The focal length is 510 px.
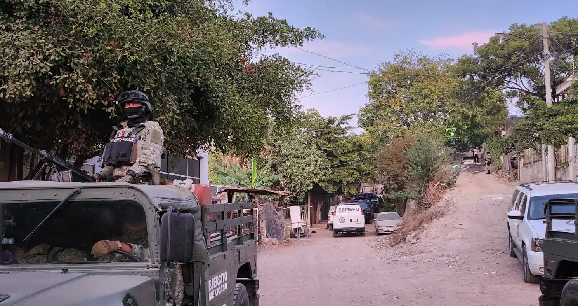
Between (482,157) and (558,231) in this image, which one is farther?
(482,157)

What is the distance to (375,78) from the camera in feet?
135

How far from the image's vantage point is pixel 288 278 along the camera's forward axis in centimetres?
1296

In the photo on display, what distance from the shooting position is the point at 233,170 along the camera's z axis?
29078mm

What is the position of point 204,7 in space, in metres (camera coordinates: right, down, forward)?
(-1.78, -3.06, 10.70)

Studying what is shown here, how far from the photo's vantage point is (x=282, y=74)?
12.1 meters

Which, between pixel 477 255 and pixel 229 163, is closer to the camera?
pixel 477 255

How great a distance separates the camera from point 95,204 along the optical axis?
138 inches

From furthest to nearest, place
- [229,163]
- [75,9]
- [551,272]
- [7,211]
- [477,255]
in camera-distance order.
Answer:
[229,163] > [477,255] > [75,9] > [551,272] > [7,211]

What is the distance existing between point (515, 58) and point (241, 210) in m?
30.1

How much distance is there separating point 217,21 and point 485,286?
26.0ft

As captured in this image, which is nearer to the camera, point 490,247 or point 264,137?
point 264,137

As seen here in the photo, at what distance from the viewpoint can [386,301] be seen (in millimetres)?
9406

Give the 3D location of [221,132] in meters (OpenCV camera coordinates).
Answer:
(-1.37, -0.42, 10.35)

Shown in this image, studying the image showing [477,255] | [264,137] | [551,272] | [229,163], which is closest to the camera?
[551,272]

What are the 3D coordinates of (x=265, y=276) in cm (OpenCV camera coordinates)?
(-62, 331, 1361)

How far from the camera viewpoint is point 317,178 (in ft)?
115

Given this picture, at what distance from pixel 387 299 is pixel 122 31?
6.66 metres

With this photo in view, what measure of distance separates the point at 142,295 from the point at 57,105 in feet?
19.3

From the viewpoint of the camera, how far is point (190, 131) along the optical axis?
33.8 feet

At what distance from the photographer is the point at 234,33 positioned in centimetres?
1123

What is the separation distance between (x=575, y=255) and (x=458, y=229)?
14006 millimetres

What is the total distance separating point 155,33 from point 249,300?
14.5ft
